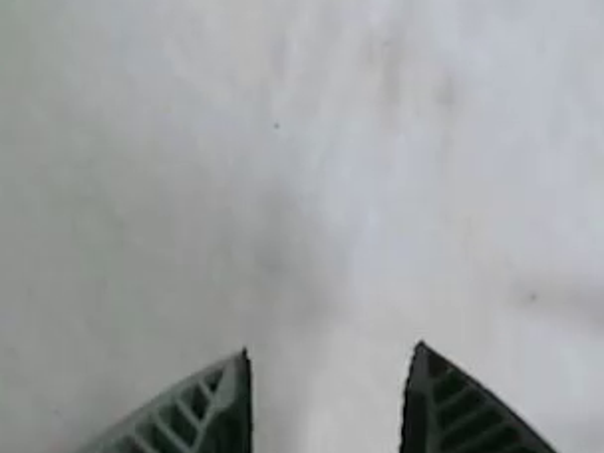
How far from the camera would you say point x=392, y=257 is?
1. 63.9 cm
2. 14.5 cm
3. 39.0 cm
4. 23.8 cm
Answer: 2.
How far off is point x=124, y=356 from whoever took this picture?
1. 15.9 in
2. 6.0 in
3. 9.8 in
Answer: 2.
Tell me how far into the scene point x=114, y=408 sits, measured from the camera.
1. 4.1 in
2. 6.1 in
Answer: 2.
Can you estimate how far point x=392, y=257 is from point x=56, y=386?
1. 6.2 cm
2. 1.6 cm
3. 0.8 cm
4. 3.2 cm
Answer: 1.
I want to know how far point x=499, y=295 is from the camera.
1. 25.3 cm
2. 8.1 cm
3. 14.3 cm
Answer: 3.
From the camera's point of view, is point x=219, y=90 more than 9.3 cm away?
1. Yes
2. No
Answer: 1.
